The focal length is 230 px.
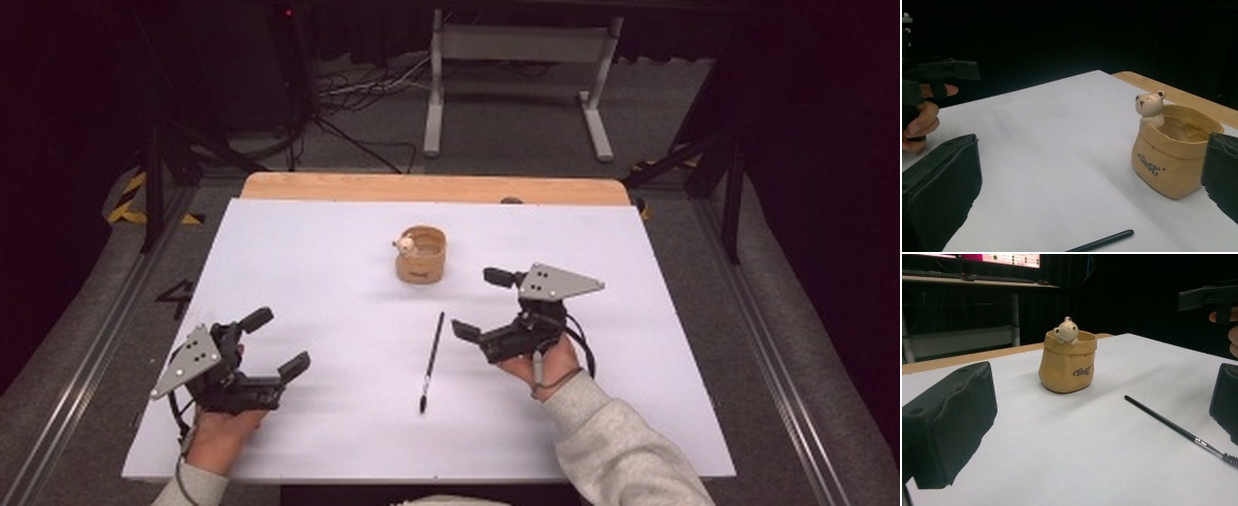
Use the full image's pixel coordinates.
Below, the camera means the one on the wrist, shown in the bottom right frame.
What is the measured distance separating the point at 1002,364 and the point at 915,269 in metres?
1.39

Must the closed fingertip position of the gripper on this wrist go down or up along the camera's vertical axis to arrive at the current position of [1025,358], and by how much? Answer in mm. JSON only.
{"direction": "up", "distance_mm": 39}

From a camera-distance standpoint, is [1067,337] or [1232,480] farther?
[1067,337]

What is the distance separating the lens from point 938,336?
1.62m

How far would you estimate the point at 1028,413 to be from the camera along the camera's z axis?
0.933 ft

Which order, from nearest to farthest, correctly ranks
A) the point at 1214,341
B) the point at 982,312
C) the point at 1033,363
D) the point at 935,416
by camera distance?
1. the point at 935,416
2. the point at 1033,363
3. the point at 1214,341
4. the point at 982,312

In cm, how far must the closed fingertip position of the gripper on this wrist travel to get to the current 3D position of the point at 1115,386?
26.9

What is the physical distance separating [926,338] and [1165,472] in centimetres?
174.7

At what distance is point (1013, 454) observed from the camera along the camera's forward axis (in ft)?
0.72

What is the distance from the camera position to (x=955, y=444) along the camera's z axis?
7.0 cm

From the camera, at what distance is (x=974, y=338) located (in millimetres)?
1783

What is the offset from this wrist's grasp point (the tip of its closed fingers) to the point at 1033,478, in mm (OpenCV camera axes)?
(-43, 87, 87)

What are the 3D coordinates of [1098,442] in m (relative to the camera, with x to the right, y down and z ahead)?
(0.031, 0.066, 0.241)

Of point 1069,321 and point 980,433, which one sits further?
point 1069,321

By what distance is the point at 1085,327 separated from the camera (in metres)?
1.65

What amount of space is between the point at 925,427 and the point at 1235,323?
4.024ft

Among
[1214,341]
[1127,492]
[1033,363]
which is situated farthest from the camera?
[1214,341]

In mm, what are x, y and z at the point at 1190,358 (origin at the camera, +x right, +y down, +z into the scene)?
(299, -54, 544)

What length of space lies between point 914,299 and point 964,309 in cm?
34.9

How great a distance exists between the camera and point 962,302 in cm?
184.4

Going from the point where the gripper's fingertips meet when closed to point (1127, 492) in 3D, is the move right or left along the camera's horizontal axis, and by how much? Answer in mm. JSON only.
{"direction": "right", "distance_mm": 34}

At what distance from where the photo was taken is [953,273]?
4.960 ft

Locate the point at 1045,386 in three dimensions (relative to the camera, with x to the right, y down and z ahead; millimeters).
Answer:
(-37, 10, 352)

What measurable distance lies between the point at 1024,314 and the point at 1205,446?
7.849 ft

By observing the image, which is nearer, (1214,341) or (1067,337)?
(1067,337)

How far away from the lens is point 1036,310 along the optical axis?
2.51 metres

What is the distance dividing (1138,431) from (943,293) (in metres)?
1.91
